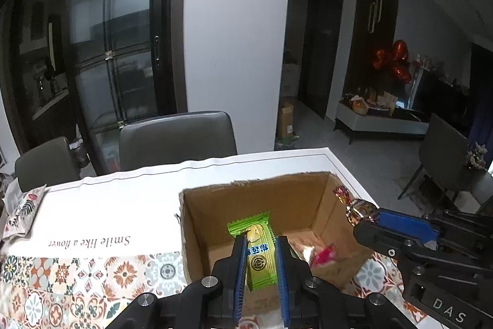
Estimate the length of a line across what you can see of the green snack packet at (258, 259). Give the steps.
Real span ~ 4.5 cm
Edge pixels: (247, 217), (266, 285)
Span in the image = sqrt((266 - 247)**2 + (285 - 217)**2) = 71 px
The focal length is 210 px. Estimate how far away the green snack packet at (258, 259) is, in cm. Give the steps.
Depth = focal length * real span / span in the image = 210 * 4.5 / 71 = 13.3 cm
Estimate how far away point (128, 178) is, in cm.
51.3
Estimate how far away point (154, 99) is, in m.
1.169
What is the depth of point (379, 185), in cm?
171.0
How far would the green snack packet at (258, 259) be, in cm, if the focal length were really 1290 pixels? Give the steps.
Depth = focal length * real span / span in the image = 1290 * 4.5 / 71 = 81.8 cm
